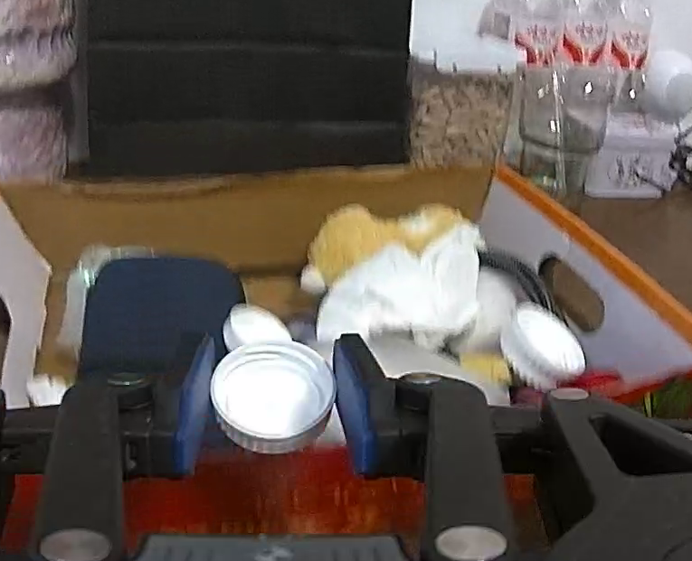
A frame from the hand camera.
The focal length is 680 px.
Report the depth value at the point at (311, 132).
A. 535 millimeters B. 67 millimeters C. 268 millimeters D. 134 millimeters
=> A
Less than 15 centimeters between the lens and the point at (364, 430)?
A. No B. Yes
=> B
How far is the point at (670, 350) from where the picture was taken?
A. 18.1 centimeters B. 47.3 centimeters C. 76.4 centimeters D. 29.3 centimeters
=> D
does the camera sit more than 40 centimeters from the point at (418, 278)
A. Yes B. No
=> B
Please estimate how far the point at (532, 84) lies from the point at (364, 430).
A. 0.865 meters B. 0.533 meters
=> B
